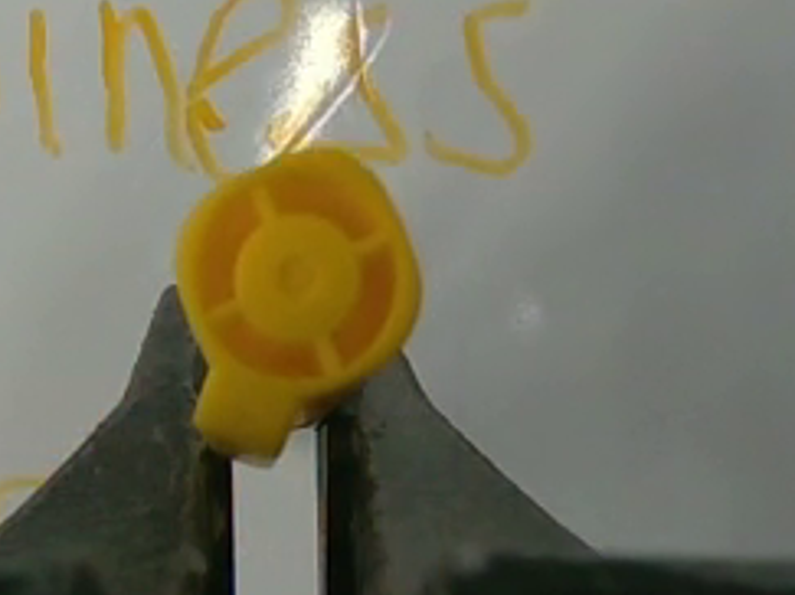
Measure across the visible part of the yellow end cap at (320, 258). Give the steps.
True span ≈ 1.6 cm
Endpoints: (207, 355), (391, 198)
Span in pixels = √((391 - 207)² + (355 - 198)²) = 242 px
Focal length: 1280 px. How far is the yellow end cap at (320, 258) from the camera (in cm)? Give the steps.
Depth = focal length · true span / span in pixels = 1280 · 1.6 / 242 = 8.5 cm
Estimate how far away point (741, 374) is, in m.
0.20
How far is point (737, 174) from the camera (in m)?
0.20
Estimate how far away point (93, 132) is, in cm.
23.0
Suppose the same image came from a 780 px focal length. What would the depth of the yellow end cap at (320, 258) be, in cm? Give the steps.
Depth = focal length · true span / span in pixels = 780 · 1.6 / 242 = 5.2 cm
